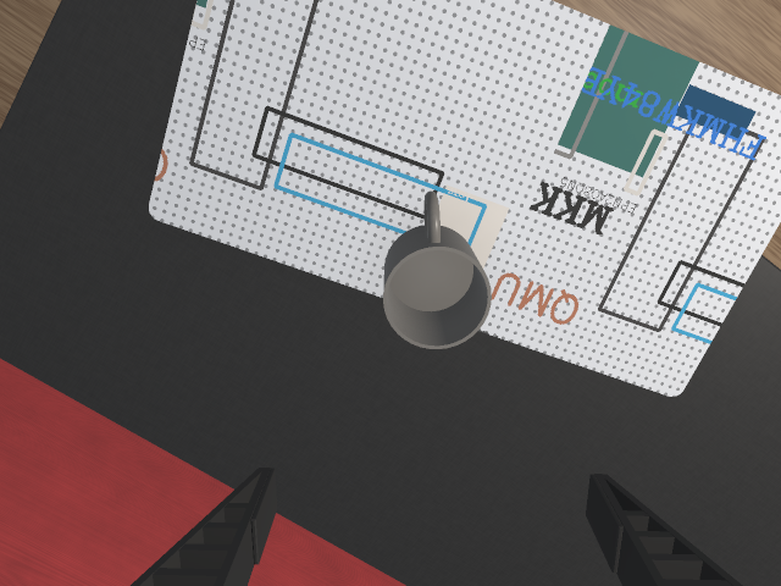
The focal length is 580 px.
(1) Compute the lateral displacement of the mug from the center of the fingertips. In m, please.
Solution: right: 0.020 m
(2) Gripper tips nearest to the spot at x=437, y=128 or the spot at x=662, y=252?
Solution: the spot at x=437, y=128
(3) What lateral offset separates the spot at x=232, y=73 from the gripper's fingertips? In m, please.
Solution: left: 0.154 m
